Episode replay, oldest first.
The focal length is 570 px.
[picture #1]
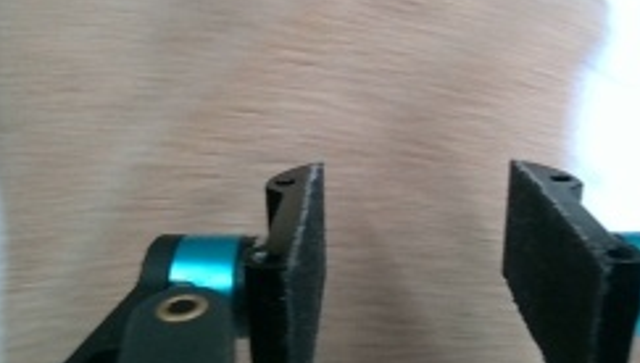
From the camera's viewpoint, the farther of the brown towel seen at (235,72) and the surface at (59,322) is the brown towel seen at (235,72).
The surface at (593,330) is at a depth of 7.6 centimeters.
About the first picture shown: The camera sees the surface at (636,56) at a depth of 22.4 centimeters.
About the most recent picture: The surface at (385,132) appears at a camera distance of 21.7 centimeters.
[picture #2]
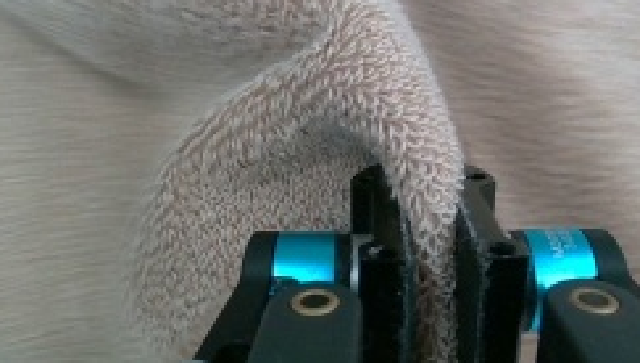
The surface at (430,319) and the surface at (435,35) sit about 10.5 centimeters from each other.
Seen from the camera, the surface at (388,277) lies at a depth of 7.9 centimeters.
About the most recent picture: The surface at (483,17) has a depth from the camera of 17.1 centimeters.
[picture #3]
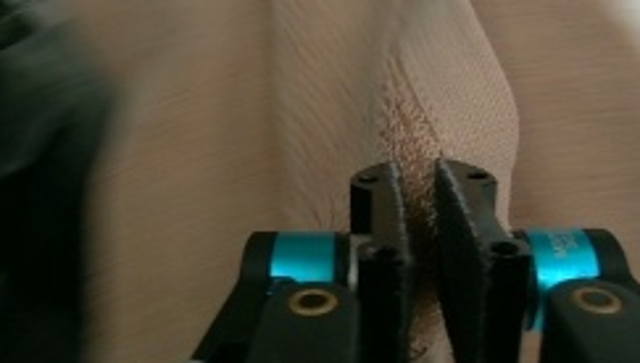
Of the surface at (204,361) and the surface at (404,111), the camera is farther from the surface at (404,111).
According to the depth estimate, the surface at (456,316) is 9.1 centimeters from the camera.
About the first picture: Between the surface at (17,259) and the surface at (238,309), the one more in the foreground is the surface at (238,309).
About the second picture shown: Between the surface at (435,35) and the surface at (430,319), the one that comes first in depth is the surface at (430,319).
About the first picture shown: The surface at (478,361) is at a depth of 16.9 centimeters.
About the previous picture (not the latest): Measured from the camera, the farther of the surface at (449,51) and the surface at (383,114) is the surface at (449,51).
